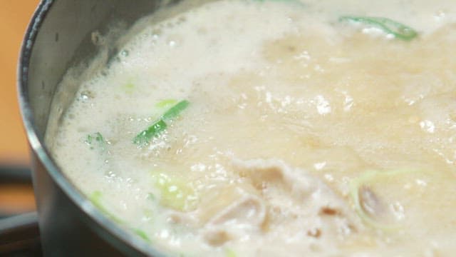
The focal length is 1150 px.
distance from the scallion piece @ (385, 26) to the point at (98, 58) is roughly 13.7 centimeters
The scallion piece @ (385, 26) is at a depth of 54.8 centimeters.
In this image, the depth of the point at (72, 75) is roughly 49.6 centimeters.
